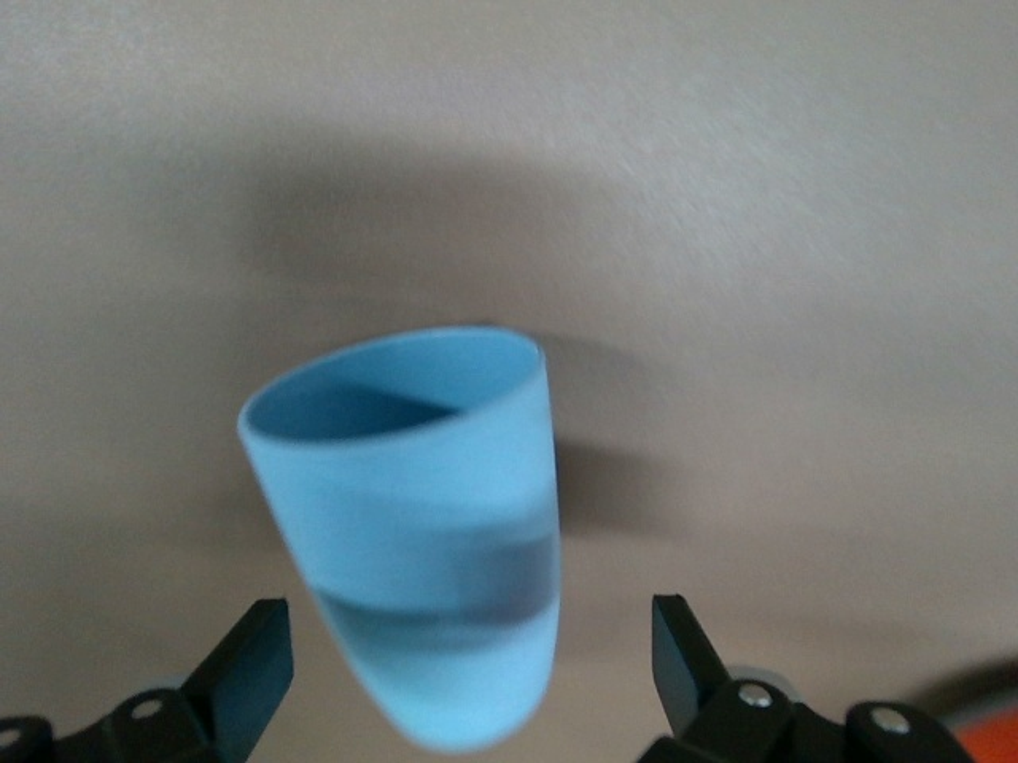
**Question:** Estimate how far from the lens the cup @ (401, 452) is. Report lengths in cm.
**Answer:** 12 cm

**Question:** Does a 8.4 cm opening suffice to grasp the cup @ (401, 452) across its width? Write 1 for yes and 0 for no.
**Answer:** 1

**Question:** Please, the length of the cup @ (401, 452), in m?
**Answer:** 0.12 m

